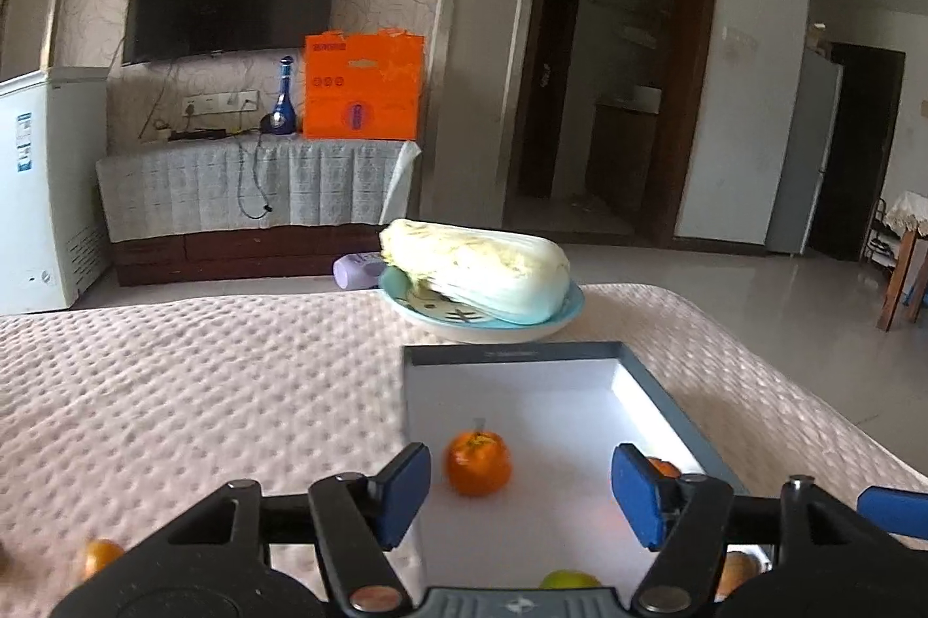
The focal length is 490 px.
For grasp planning: is the width of the orange at (477, 462) less than 0.09 m? (yes/no)
Answer: Yes.
Is the orange at (477, 462) down or up from the little green fruit at (572, 577), going by the image?
Answer: Up.
